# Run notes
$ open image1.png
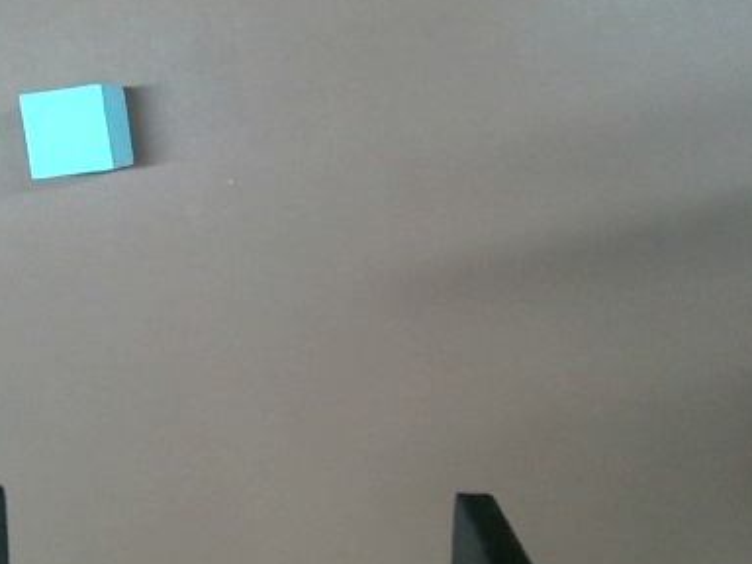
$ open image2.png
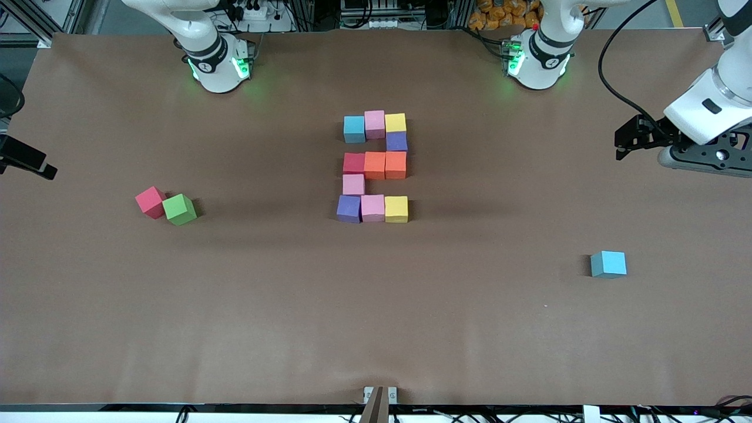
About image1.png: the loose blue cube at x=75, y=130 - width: 7.7 cm.
